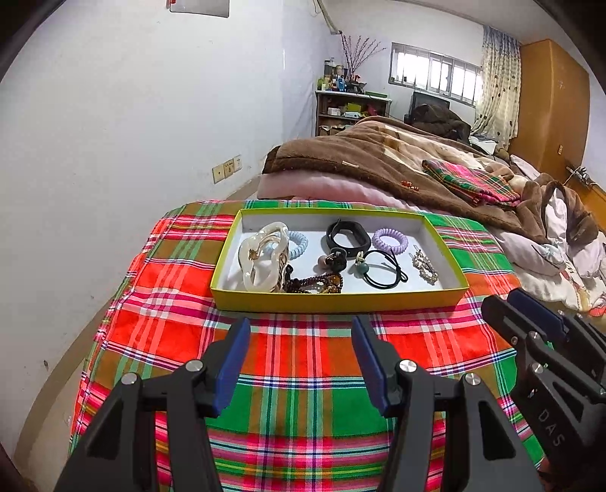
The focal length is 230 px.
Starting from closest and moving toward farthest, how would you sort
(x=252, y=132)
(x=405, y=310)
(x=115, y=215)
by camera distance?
(x=405, y=310) < (x=115, y=215) < (x=252, y=132)

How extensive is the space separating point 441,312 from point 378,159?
502mm

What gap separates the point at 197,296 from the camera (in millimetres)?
236

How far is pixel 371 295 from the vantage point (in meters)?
0.208

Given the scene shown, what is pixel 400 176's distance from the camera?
586mm

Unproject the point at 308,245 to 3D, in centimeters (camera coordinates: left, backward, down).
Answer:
(-1.2, -30.5, -1.9)

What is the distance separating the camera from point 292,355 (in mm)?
195

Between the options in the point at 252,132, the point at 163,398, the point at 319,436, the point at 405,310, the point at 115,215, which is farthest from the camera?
the point at 252,132

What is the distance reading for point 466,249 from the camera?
0.308m

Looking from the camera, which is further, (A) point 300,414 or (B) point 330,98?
(B) point 330,98

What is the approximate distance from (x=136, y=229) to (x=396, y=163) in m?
0.990

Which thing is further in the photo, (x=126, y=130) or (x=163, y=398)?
(x=126, y=130)

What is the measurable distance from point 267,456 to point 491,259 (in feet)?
1.345

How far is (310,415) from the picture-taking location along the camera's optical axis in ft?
0.506

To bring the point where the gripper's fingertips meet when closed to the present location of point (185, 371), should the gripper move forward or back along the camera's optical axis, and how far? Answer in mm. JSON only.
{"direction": "back", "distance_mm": 61}

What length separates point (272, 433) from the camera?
14.2 cm

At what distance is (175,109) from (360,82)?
6.924 ft

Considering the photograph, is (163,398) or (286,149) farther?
(286,149)

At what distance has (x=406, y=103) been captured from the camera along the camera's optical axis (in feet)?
6.174

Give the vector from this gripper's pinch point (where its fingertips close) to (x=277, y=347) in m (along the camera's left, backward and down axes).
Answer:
(0.020, -0.070, 0.044)

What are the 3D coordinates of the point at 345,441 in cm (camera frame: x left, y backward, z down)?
(-3.6, -13.6, 13.9)

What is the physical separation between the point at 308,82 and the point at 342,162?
5.843 ft

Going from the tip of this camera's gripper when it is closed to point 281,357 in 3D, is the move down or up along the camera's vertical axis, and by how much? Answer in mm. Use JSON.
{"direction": "down", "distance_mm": 51}

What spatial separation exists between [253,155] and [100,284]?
1.155m

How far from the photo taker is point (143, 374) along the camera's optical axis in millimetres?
162

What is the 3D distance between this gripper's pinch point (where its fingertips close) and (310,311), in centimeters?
9.7

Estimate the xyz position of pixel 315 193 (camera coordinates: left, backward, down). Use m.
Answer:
(-0.038, -0.527, -0.155)
